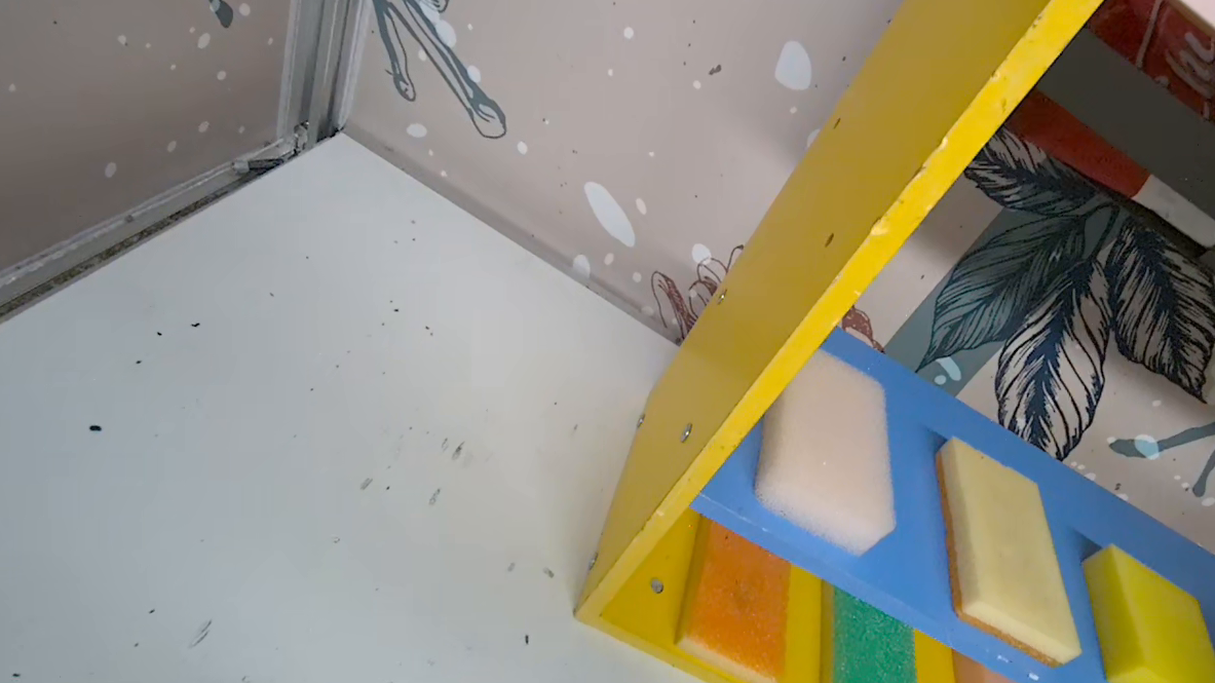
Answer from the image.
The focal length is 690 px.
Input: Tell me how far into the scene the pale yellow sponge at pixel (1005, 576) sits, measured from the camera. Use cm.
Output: 38.7 centimetres
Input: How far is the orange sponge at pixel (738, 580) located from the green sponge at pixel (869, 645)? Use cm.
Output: 10.7 centimetres
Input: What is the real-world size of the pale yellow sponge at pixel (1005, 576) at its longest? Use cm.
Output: 11.9 centimetres
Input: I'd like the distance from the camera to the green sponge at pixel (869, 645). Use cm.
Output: 48.6 centimetres
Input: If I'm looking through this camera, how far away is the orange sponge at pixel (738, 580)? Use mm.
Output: 466 millimetres
